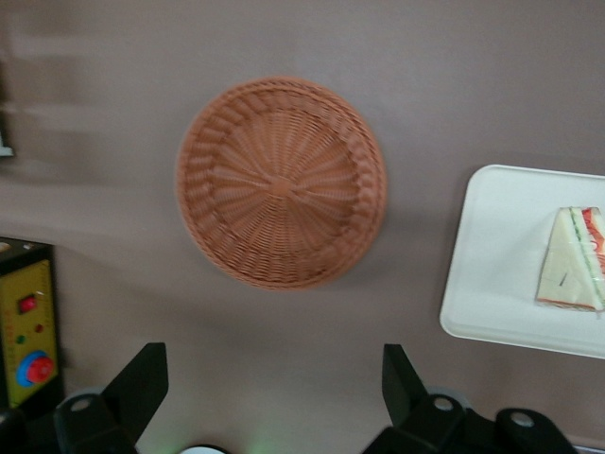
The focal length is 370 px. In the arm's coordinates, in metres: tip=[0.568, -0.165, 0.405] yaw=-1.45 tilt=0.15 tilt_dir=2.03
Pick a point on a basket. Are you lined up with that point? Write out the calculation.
Basket: pixel (282, 179)
Spot straight below the gripper: (332, 210)
Offset right in the picture ≈ -0.075 m
Offset up in the picture ≈ 0.045 m
Picture right, in the arm's axes = (cos(yaw), sin(yaw)) = (cos(-1.45), sin(-1.45)) = (0.121, -0.993)
Picture up, in the arm's axes = (-sin(yaw), cos(yaw)) = (0.993, 0.121)
Move = offset right × picture right + offset up × picture up = -0.075 × (0.121, -0.993) + 0.045 × (0.993, 0.121) = (0.036, 0.080) m
New position = tip + move = (0.568, -0.165) + (0.036, 0.080) = (0.604, -0.085) m
Distance to move = √(0.036² + 0.080²) = 0.088 m
Lined up (within 0.02 m)? 0.088 ≥ 0.02, so no
